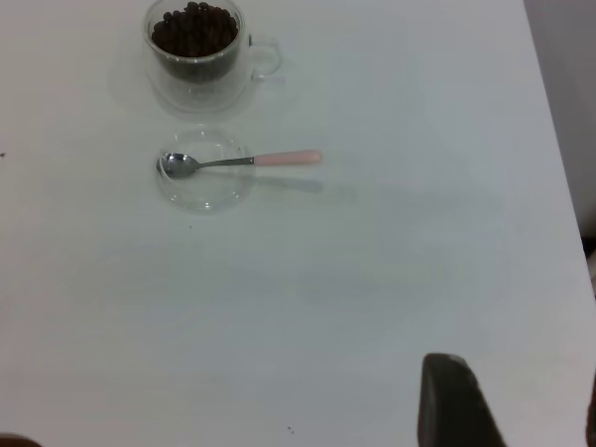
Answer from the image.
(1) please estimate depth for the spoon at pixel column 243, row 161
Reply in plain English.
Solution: From where the picture was taken, the spoon at pixel column 243, row 161 is about 21.3 inches away.
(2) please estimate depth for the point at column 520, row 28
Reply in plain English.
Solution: From where the picture was taken, the point at column 520, row 28 is about 25.1 inches away.
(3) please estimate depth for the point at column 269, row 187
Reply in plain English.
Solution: From where the picture was taken, the point at column 269, row 187 is about 20.9 inches away.
